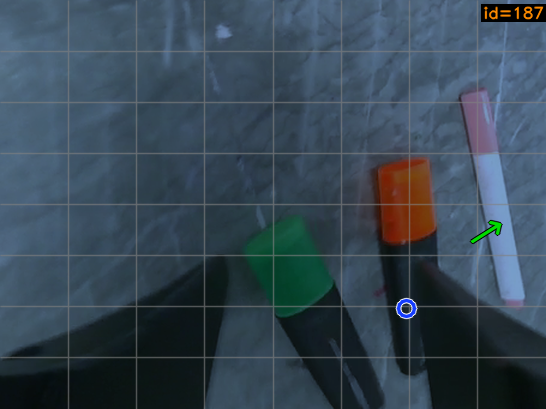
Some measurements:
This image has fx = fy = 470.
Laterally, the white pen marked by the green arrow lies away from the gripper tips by 8.6 centimeters to the right.
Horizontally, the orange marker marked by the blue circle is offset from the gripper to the right.
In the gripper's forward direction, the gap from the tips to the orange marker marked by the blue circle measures 2.3 centimeters.
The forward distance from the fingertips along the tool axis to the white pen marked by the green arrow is 6.9 centimeters.
